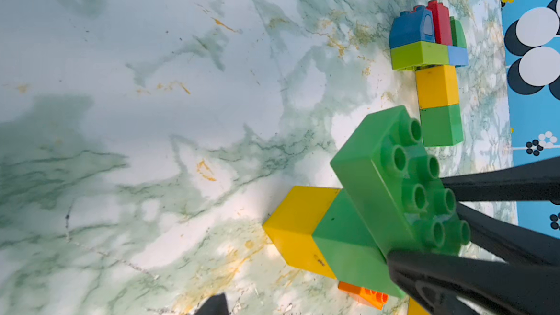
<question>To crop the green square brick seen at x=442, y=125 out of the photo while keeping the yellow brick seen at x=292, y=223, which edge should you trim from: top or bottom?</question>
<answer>Top</answer>
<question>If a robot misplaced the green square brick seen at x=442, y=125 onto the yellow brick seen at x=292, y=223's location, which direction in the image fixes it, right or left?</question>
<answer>Right</answer>
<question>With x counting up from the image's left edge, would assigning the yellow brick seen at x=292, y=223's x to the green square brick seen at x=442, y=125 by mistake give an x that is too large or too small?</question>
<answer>Too small</answer>
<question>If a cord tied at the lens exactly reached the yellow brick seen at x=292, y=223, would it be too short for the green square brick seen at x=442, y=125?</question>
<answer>Yes</answer>
